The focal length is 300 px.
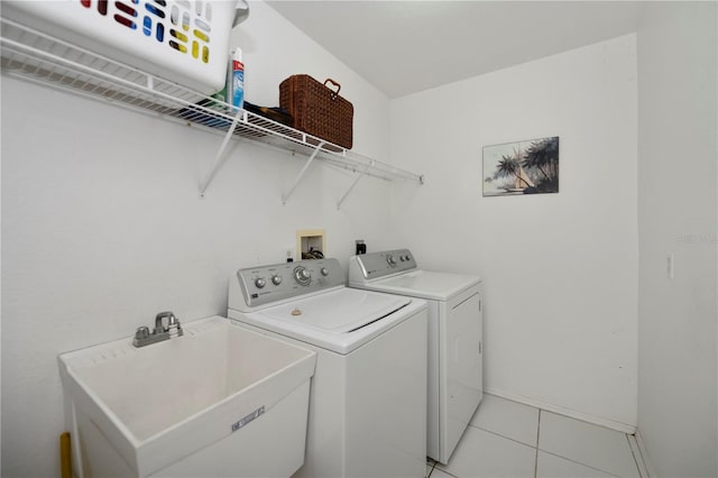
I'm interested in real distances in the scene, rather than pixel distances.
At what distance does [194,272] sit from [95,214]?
424 mm

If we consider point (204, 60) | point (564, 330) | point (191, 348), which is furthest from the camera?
point (564, 330)

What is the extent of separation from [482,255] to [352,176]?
46.6 inches

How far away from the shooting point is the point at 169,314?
1205 mm

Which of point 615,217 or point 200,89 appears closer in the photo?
point 200,89

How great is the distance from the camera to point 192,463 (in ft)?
2.31

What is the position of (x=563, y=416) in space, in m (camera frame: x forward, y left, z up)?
(2.07, -1.40, -1.21)

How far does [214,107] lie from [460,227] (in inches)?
75.8

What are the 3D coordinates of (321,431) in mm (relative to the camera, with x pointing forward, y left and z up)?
(1061, 131, -672)

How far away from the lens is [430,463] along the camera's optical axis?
169 centimetres

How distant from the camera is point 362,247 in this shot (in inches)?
92.4

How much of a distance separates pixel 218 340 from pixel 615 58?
2.79 m

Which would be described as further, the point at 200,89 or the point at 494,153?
the point at 494,153

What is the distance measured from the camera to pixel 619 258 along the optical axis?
1.92 metres

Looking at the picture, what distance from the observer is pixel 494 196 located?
2.31 meters

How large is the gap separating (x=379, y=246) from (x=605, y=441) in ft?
6.33

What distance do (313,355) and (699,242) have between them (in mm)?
1464

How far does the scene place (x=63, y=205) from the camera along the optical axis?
3.33ft

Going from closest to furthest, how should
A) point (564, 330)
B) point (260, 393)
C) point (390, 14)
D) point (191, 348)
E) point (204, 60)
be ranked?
point (260, 393) < point (204, 60) < point (191, 348) < point (390, 14) < point (564, 330)

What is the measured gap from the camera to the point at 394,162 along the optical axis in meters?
2.81

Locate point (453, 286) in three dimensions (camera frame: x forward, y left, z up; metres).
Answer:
(1.81, -0.57, -0.28)

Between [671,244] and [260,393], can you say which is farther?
[671,244]

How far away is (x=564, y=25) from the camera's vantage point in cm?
181
